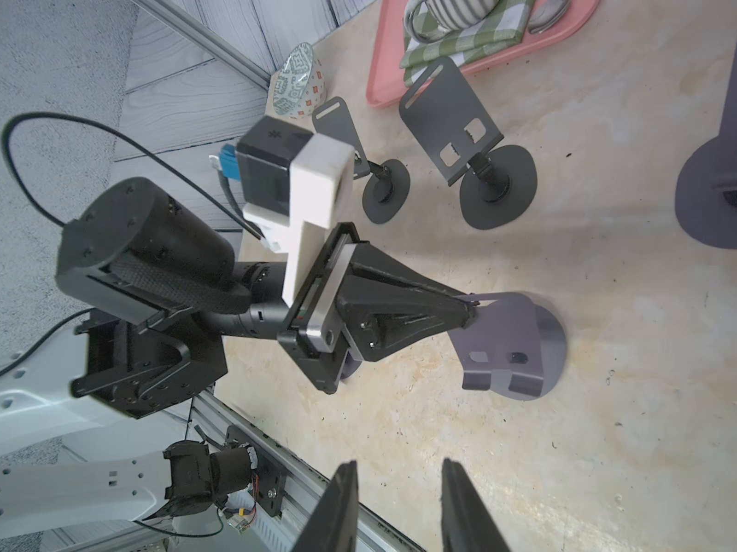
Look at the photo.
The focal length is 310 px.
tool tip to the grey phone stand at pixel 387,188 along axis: 14.7 in
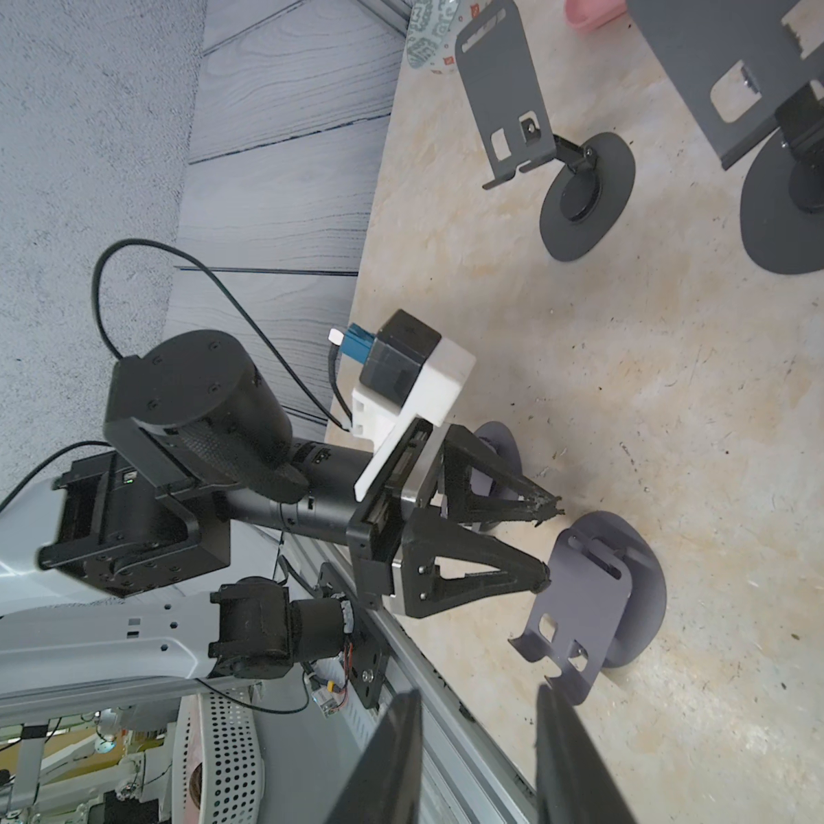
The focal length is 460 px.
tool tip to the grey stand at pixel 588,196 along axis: 11.9 in
